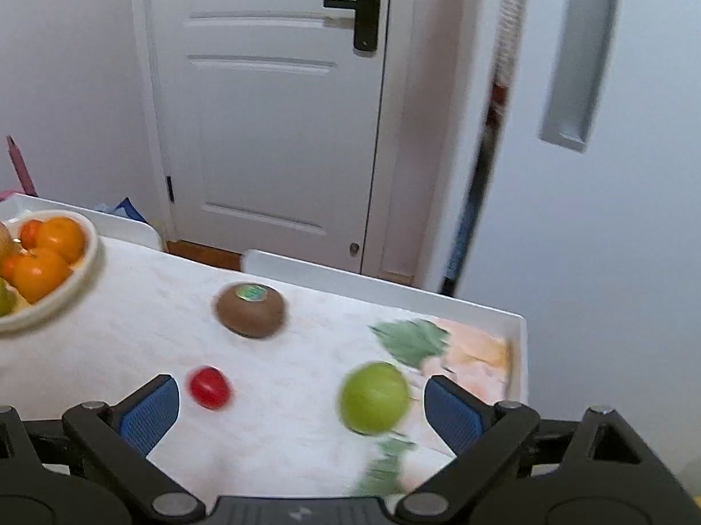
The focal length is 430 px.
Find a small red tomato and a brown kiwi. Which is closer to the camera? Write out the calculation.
Small red tomato: at (210, 387), depth ≈ 30.7 cm
Brown kiwi: at (250, 308), depth ≈ 35.5 cm
Comparison: 30.7 < 35.5
Closer: small red tomato
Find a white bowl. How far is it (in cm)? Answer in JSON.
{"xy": [86, 266], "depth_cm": 39.4}
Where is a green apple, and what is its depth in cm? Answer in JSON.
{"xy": [374, 396], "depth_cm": 28.3}
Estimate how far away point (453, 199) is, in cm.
37.9
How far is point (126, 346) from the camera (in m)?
0.358
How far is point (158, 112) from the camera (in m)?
1.363
